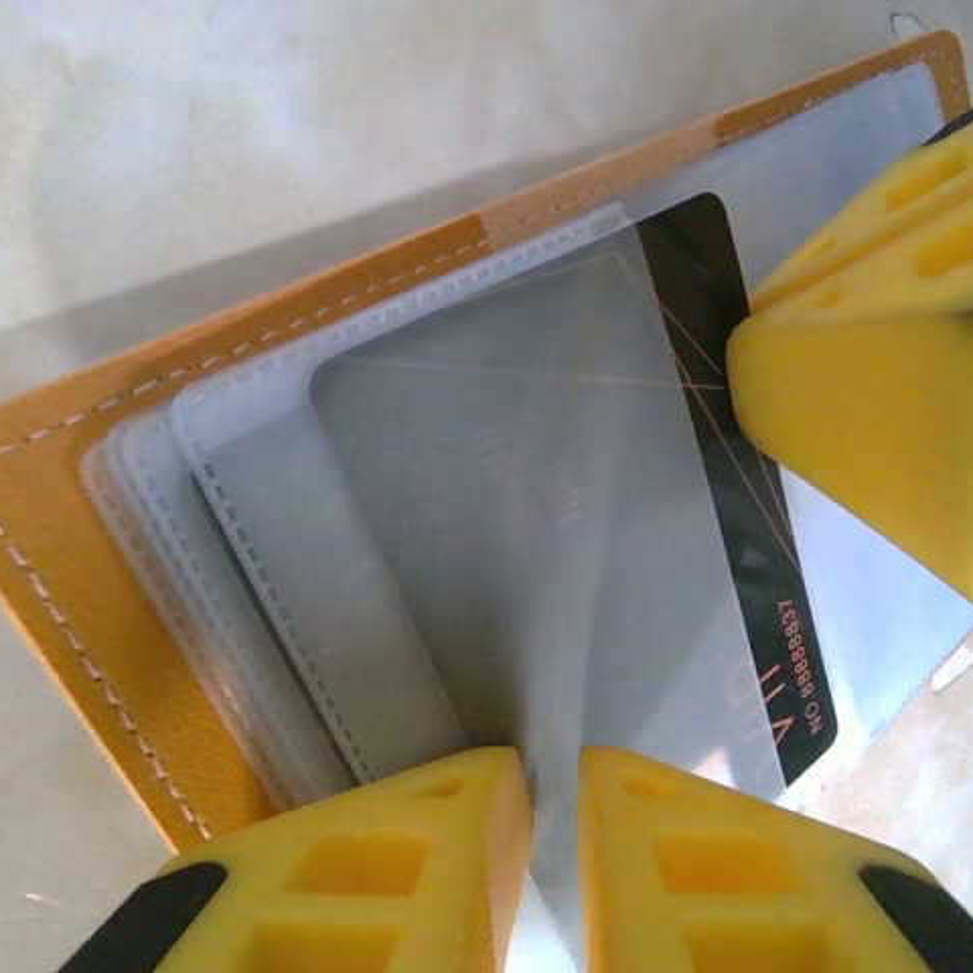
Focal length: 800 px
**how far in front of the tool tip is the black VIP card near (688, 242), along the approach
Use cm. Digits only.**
4

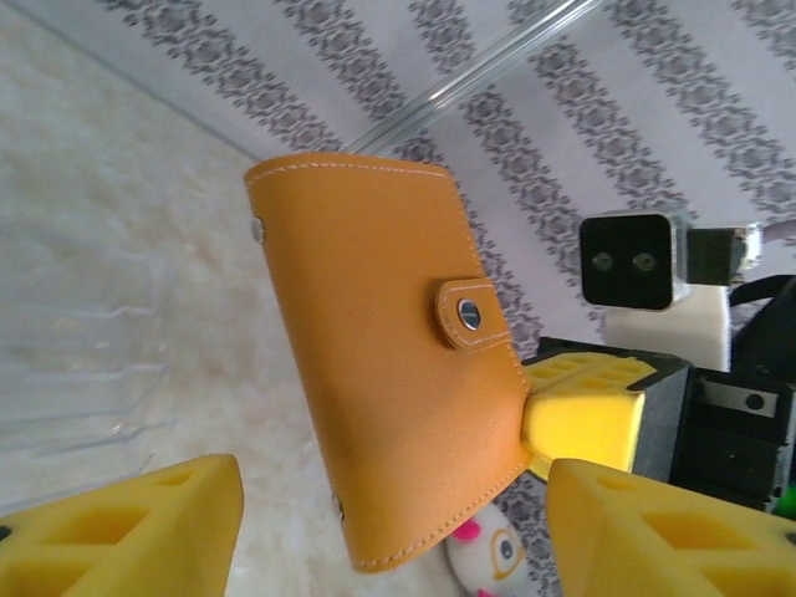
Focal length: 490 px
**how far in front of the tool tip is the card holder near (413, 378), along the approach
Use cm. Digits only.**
4

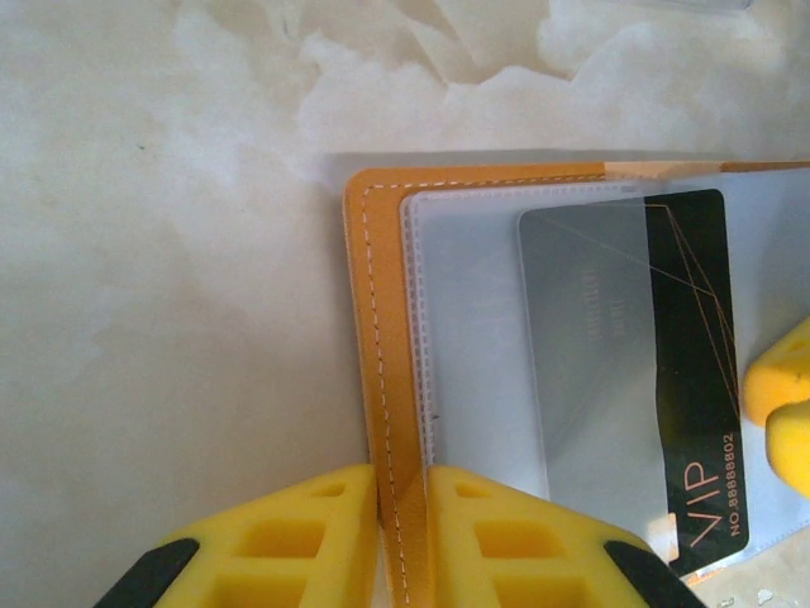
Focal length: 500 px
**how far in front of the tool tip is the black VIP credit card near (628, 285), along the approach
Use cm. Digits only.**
3

